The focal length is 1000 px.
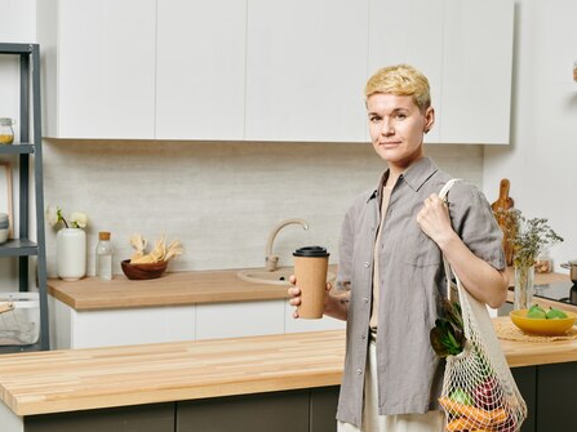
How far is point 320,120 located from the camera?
4752 millimetres

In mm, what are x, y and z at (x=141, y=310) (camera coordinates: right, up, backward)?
(-616, -394, -4229)

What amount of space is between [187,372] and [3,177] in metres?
2.28

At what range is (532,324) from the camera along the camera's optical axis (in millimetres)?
3059

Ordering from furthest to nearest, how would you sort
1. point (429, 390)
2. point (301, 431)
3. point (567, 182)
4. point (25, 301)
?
point (567, 182)
point (25, 301)
point (301, 431)
point (429, 390)

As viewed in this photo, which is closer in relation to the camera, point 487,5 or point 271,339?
point 271,339

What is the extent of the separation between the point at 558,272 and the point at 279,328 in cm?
156

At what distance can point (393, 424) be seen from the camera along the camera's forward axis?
89.4 inches

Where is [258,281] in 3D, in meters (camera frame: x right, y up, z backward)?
(-0.14, -0.30, -4.60)

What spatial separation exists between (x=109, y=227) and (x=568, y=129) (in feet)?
7.55

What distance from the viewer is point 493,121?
5.15 metres

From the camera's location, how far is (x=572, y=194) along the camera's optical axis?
16.3 feet

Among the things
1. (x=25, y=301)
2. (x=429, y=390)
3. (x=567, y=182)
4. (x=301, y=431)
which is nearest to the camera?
(x=429, y=390)

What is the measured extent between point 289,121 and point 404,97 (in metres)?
2.54

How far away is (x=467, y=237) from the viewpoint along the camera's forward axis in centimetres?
217

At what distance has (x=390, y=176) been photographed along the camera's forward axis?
2339 mm

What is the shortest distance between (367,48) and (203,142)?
914mm

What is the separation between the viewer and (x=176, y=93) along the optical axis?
4.43 metres

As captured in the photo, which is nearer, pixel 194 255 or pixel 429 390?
pixel 429 390

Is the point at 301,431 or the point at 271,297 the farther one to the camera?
the point at 271,297

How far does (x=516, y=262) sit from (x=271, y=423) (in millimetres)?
1798

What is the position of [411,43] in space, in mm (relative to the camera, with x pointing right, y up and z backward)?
(602, 849, -4897)

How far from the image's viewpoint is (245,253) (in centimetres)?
505
